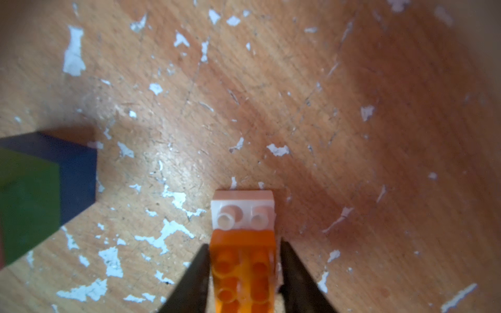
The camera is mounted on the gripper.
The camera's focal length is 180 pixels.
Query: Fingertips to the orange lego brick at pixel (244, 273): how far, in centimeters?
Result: 1.2 cm.
